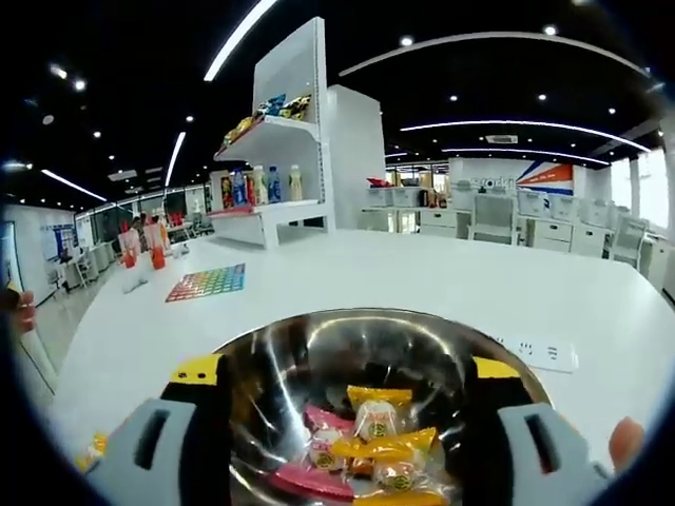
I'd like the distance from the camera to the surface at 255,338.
13.8 cm
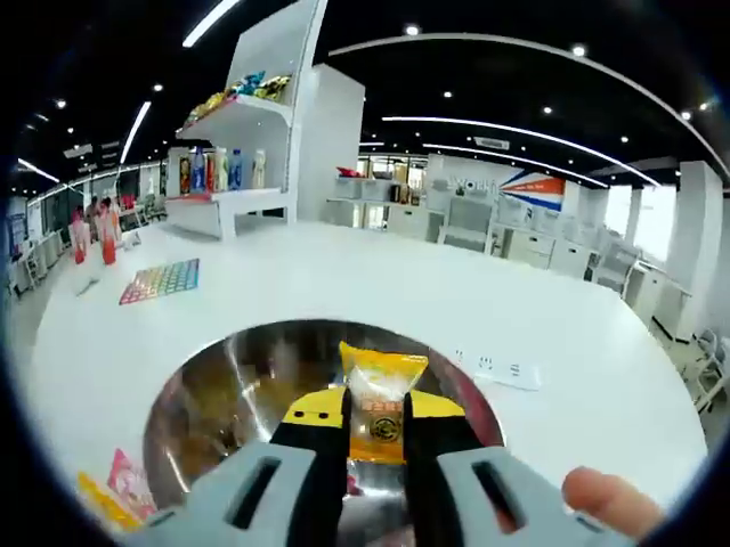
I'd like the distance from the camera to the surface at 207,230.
73.9 cm
